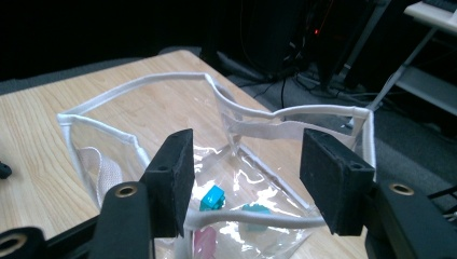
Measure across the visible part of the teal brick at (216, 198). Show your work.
Actual size ~ 3.0 cm
Edges: (203, 198), (224, 198)
Size in pixels = 224 - 203 = 21 px
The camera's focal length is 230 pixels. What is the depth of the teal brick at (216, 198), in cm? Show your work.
Depth = focal length * actual size / size in pixels = 230 * 3.0 / 21 = 32.9 cm
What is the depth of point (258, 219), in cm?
12.9
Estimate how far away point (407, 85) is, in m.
1.625
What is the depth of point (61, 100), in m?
0.439
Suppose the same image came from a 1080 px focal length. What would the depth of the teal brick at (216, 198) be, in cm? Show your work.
Depth = focal length * actual size / size in pixels = 1080 * 3.0 / 21 = 154.3 cm
